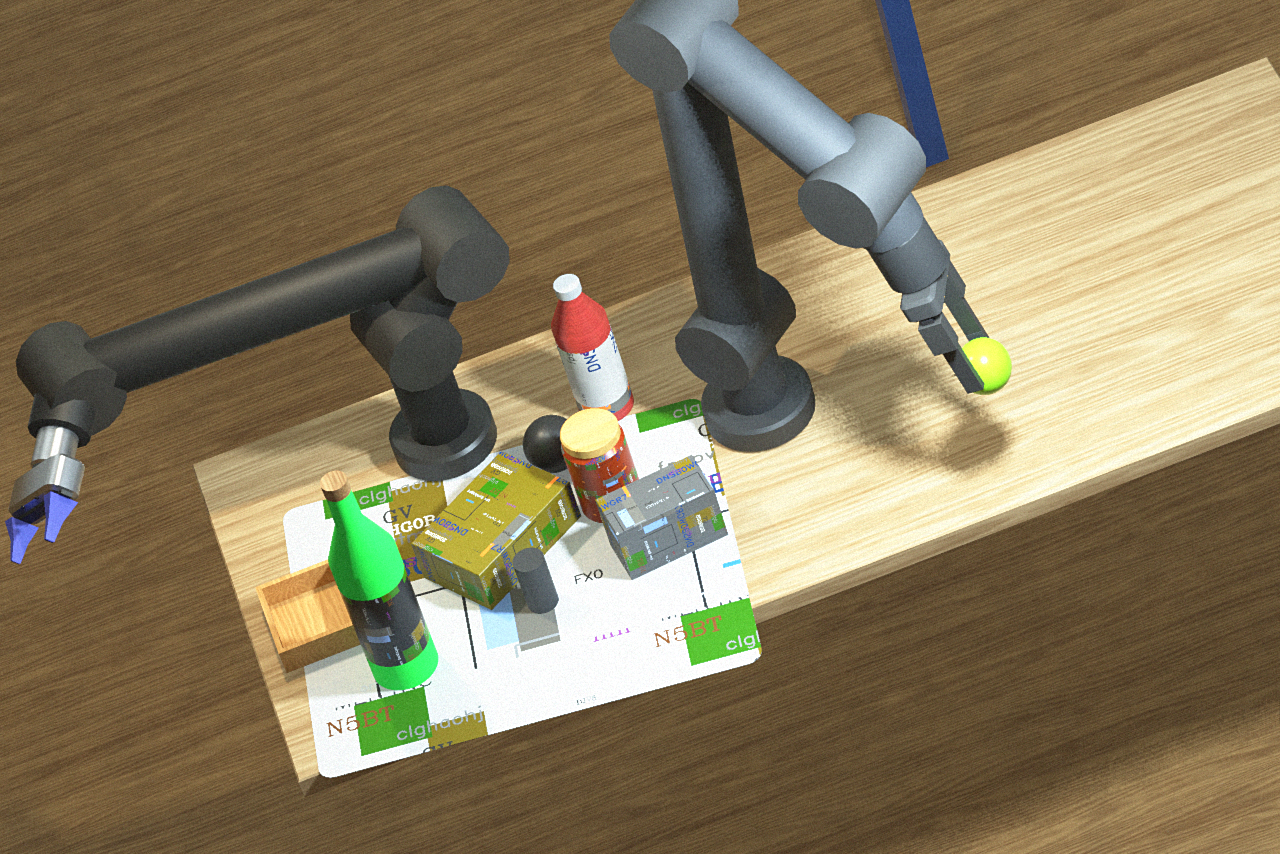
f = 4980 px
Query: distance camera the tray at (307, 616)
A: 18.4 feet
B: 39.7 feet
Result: A
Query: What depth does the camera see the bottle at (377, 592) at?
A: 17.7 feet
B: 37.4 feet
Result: A
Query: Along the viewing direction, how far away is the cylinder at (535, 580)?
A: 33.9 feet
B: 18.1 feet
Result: B
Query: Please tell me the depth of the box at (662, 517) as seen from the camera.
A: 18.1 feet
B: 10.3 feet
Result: A
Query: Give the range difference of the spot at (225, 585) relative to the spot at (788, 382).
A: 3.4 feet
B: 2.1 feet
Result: A
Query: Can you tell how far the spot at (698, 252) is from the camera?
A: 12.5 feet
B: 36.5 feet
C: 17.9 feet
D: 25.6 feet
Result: C
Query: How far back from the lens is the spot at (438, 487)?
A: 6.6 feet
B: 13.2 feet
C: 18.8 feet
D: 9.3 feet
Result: C
